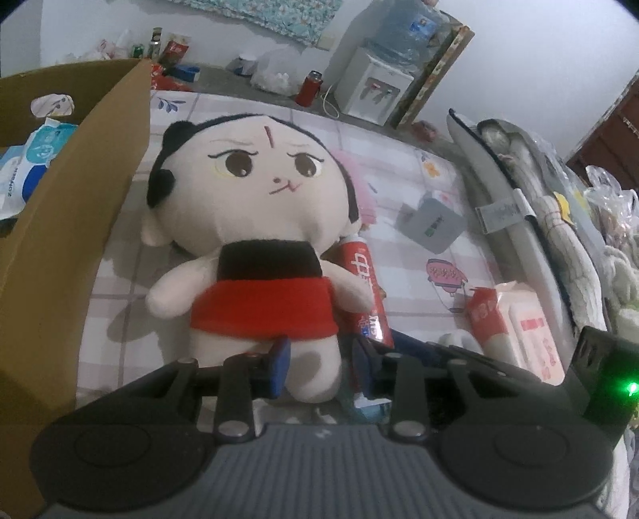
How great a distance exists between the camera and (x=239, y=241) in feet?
0.558

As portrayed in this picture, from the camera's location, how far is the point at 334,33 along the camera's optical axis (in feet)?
3.897

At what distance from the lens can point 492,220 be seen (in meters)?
0.419

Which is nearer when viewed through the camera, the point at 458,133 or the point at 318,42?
the point at 458,133

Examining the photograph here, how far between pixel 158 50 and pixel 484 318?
171.6 centimetres

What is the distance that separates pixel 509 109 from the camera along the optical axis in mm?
1519

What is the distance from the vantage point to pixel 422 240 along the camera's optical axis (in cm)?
36.3

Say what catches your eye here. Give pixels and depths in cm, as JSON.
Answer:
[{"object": "open cardboard box", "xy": [80, 224], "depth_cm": 15.9}, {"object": "checked bed sheet", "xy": [403, 276], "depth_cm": 32.5}]

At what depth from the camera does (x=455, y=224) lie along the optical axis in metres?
0.337

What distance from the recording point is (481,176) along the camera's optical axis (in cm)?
47.3

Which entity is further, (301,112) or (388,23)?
(388,23)

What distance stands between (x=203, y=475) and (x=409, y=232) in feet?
1.171

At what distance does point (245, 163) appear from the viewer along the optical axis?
6.80 inches

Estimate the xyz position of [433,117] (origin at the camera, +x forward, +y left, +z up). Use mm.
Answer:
(1600, -707, 979)

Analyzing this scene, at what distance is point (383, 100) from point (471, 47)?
0.669 meters

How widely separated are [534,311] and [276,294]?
327mm

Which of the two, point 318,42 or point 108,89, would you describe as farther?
point 318,42

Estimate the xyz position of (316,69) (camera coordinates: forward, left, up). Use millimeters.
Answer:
(1367, 29, 1119)
